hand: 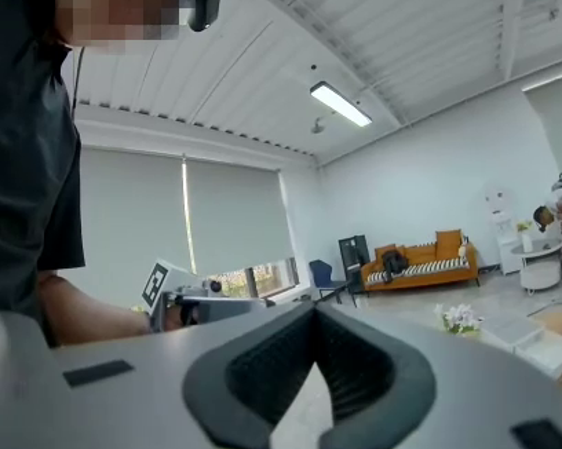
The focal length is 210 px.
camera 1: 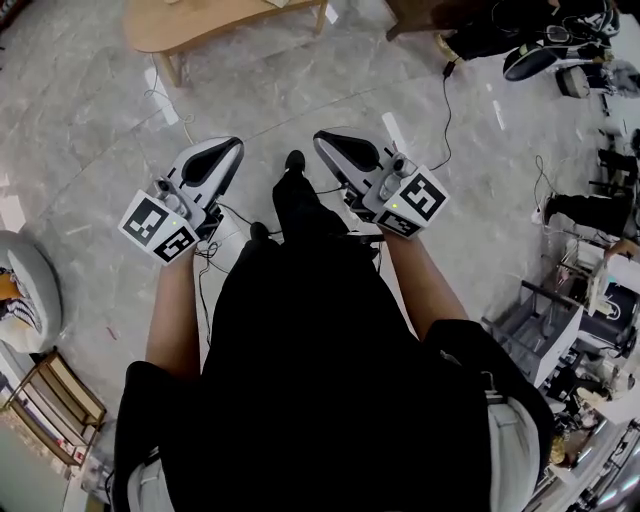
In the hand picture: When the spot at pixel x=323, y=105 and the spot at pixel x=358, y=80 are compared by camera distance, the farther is the spot at pixel x=323, y=105.
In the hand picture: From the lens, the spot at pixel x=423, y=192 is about 2.95 meters away.
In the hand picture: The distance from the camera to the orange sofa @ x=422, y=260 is 2.83 meters.
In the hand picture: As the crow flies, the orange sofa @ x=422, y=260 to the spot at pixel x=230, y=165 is 3.44 meters.
